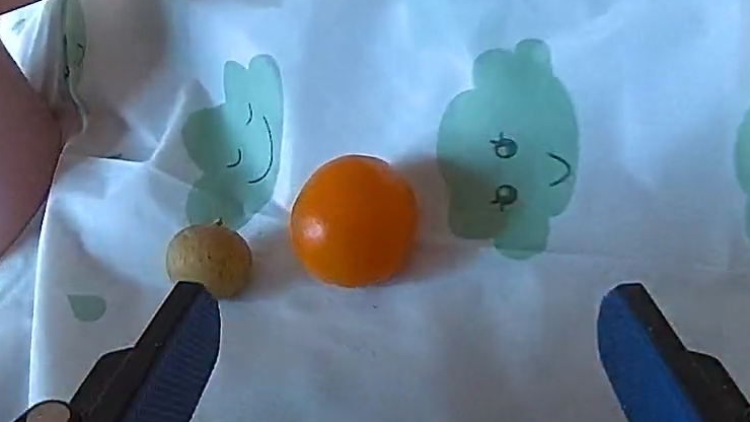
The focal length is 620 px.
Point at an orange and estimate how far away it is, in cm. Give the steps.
Position in the image: (356, 213)
Edges: (354, 155), (354, 286)
Size in pixels = 286 - 155 = 131 px
Real size ≈ 3.7 cm
Depth = focal length · real size / size in pixels = 620 · 3.7 / 131 = 17.5 cm
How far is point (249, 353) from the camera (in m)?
0.169
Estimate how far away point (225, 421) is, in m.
0.153
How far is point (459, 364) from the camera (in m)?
0.155
